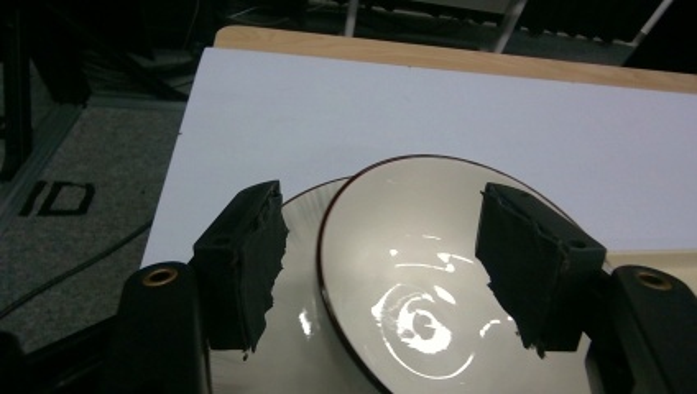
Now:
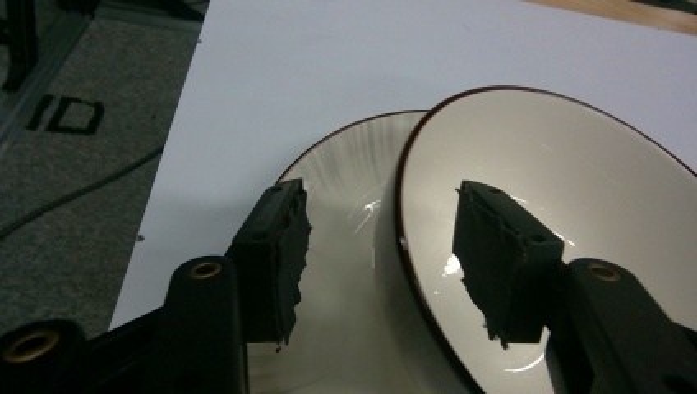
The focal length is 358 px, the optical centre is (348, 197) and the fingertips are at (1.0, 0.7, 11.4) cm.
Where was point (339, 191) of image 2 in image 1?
[296, 246]
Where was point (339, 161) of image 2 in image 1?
[294, 222]
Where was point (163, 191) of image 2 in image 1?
[151, 257]
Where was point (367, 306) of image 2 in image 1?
[325, 339]
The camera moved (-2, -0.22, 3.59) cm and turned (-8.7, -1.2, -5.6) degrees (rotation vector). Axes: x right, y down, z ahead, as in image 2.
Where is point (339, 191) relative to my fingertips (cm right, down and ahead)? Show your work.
Match in image 1: (296, 246)
Lens distortion: small
With the camera's turn undone = (296, 246) rotated by (8.7, 1.2, 5.6) degrees = (302, 186)
Disparity in x = 302 - 339 = -37 px
Pixels from centre = 302 - 348 = -46 px
Depth = (focal length * move right - pixels from centre * move ahead) / disparity = (358 * (-2) - (-46) * 3.59) / (-37) = (-716 - (-165.14)) / (-37) = -550.86 / (-37) = 14.9 cm
Right of the camera = (x - centre x) * depth / focal length = (339 - 348) * 14.9 / 358 = -0.4 cm
Down from the camera = (y - centre y) * depth / focal length = (191 - 197) * 14.9 / 358 = -0.2 cm
From the fingertips = (right, down, depth) - fingertips = (-0.4, -0.2, 14.9) - (1.0, 0.7, 11.4) = (-1.4, -0.9, 3.5) cm
Between the fingers? no
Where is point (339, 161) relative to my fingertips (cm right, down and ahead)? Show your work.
Match in image 1: (294, 222)
Lens distortion: small
With the camera's turn undone = (294, 222) rotated by (8.7, 1.2, 5.6) degrees = (302, 163)
Disparity in x = 302 - 339 = -37 px
Pixels from centre = 302 - 348 = -46 px
Depth = (focal length * move right - pixels from centre * move ahead) / disparity = (358 * (-2) - (-46) * 3.59) / (-37) = (-716 - (-165.14)) / (-37) = -550.86 / (-37) = 14.9 cm
Right of the camera = (x - centre x) * depth / focal length = (339 - 348) * 14.9 / 358 = -0.4 cm
Down from the camera = (y - centre y) * depth / focal length = (161 - 197) * 14.9 / 358 = -1.5 cm
From the fingertips = (right, down, depth) - fingertips = (-0.4, -1.5, 14.9) - (1.0, 0.7, 11.4) = (-1.4, -2.2, 3.5) cm
Between the fingers? no
